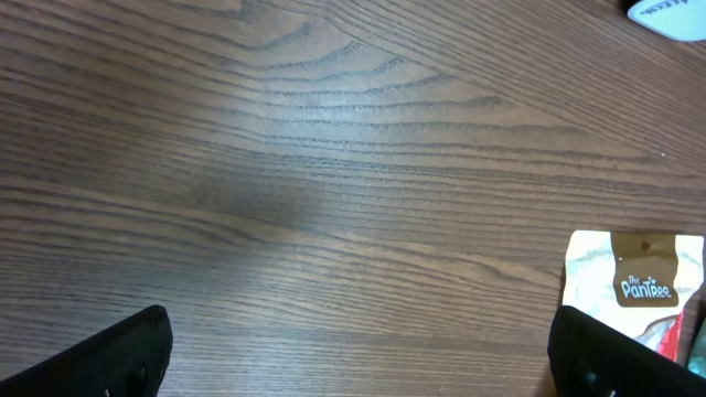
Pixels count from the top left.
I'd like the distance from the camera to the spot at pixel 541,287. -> 0.313 m
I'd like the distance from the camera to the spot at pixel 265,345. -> 0.241 m
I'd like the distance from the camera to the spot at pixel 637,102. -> 0.306 m
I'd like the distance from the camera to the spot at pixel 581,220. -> 0.313 m
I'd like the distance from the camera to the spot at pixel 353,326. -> 0.261 m
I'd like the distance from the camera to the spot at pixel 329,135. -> 0.227 m
